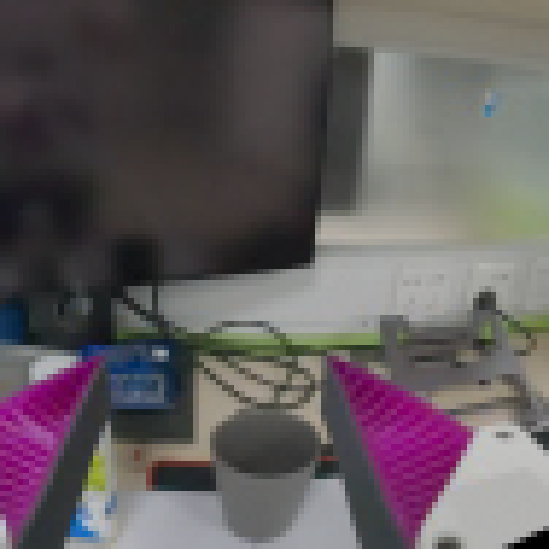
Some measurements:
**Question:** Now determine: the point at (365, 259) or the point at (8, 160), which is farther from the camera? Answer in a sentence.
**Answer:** Between the point at (365, 259) and the point at (8, 160), the object deeper in the scene is the point at (365, 259).

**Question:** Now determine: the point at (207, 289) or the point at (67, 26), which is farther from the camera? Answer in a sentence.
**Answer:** Between the point at (207, 289) and the point at (67, 26), the object deeper in the scene is the point at (207, 289).

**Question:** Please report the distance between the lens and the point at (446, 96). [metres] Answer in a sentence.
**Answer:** The z-distance from the camera to the point at (446, 96) is 0.624 meters.

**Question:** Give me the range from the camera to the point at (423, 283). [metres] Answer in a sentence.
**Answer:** The distance from the camera to the point at (423, 283) is 0.705 meters.

